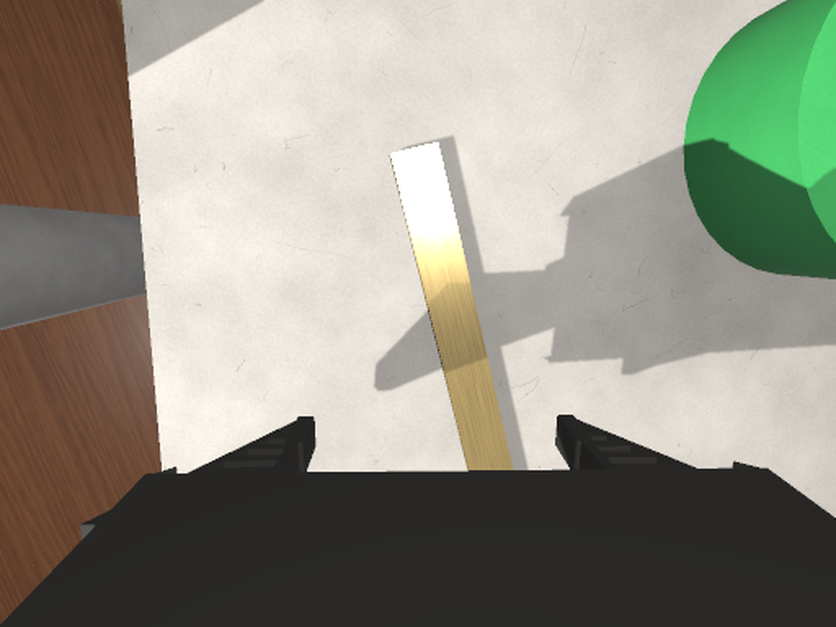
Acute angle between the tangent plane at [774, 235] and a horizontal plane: 90°
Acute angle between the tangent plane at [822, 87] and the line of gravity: 90°
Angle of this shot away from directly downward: 11°
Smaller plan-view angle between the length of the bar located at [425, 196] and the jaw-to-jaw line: 76°
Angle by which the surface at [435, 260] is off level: 0°
